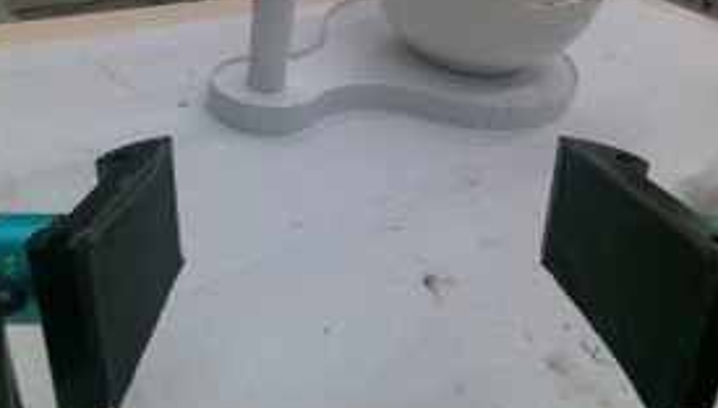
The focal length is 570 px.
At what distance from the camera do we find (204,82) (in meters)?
0.308

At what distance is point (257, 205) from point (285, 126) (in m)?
0.058

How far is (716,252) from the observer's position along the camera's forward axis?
7.4cm

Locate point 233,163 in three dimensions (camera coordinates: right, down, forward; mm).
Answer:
(-58, -19, 256)

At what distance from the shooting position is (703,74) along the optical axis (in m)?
0.455

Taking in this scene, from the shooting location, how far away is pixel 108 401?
0.076 metres

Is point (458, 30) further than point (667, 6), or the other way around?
point (667, 6)

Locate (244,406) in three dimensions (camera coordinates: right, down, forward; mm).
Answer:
(-34, 59, 168)

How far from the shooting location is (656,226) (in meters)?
0.084

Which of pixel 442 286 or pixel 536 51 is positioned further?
pixel 536 51

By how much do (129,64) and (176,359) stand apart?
0.648ft

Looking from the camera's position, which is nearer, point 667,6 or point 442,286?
point 442,286

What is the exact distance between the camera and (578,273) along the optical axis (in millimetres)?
103

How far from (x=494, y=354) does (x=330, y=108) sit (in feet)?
0.513

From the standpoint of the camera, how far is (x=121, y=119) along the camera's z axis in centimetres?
26.6

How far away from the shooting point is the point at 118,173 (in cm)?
8.7

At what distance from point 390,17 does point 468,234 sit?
15.0 cm

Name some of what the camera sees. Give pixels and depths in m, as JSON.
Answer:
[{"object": "white stand", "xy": [387, 98], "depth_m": 0.316}]
